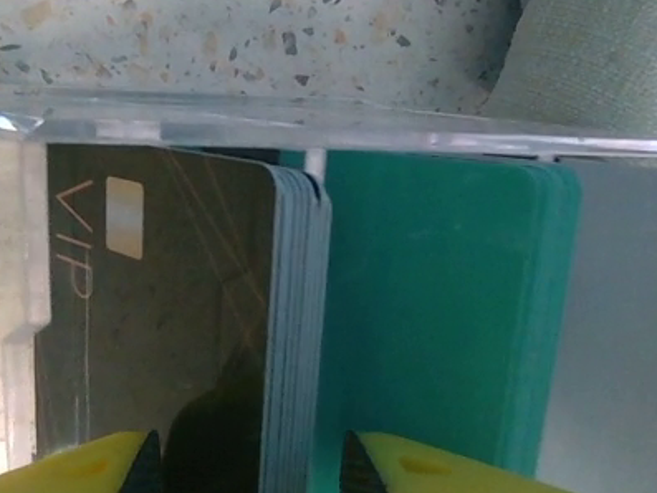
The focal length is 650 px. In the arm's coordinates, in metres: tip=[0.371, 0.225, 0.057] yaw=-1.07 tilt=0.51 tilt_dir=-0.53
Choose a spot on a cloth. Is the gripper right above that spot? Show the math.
Cloth: pixel (654, 2)
Going straight down, the gripper lands at: (252, 464)
Offset right in the picture ≈ 0.083 m
Offset up in the picture ≈ 0.068 m
Picture right, in the arm's axes = (cos(yaw), sin(yaw)) = (cos(-1.07), sin(-1.07)) = (0.480, -0.877)
Picture up, in the arm's axes = (-sin(yaw), cos(yaw)) = (0.877, 0.480)
Move = offset right * picture right + offset up * picture up = 0.083 * (0.480, -0.877) + 0.068 * (0.877, 0.480) = (0.099, -0.040) m
Target = tip + move = (0.371, 0.225) + (0.099, -0.040) = (0.470, 0.185) m
Length of the move = sqrt(0.099^2 + (-0.040)^2) = 0.107 m
Lined up (within 0.02 m)? 0.107 >= 0.02, so no
